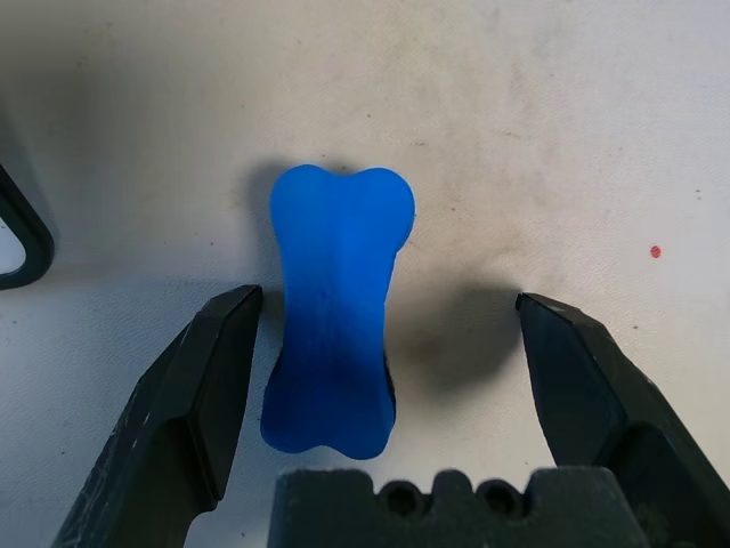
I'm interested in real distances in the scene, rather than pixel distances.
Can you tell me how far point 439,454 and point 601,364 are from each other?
68 mm

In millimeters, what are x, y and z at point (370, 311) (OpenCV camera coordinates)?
(3, 10, 119)

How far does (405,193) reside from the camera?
0.116 m

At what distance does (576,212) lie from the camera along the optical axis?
13.3cm

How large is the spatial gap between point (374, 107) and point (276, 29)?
3.6 cm

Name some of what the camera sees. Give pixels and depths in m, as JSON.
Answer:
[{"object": "blue bone-shaped eraser", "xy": [334, 307], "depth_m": 0.119}]

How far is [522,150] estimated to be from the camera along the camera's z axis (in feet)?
0.435

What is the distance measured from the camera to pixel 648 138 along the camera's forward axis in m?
0.132

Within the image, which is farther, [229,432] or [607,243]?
[607,243]

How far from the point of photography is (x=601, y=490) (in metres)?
0.062

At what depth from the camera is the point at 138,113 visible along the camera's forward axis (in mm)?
128

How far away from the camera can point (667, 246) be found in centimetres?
13.4

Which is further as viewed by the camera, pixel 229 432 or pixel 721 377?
pixel 721 377

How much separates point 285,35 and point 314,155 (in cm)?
3.5

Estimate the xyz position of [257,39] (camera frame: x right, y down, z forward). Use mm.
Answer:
(-29, -67, 128)

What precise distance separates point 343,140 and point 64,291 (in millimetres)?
94

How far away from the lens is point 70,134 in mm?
128
